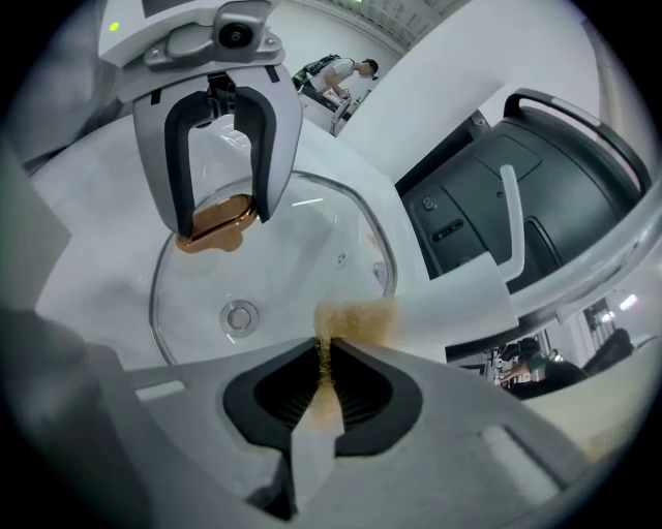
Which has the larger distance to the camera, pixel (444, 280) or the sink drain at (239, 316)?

The sink drain at (239, 316) is more distant.

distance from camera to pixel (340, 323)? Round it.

About 5 inches.

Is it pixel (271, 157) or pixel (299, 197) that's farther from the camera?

Pixel (299, 197) lies farther out.

